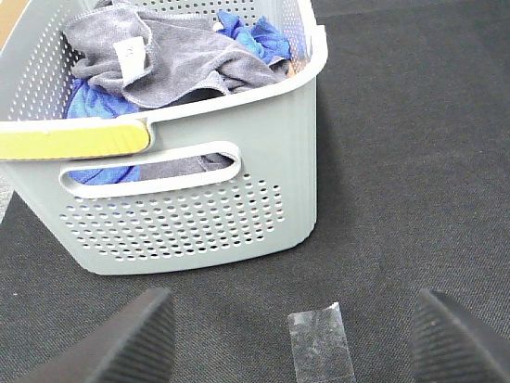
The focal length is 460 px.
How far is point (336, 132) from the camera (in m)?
0.533
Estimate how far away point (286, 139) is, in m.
0.313
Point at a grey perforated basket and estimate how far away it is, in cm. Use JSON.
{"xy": [185, 213], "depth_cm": 34.8}
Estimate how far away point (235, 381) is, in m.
0.354
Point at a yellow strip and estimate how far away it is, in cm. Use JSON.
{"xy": [73, 142], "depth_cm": 26.5}
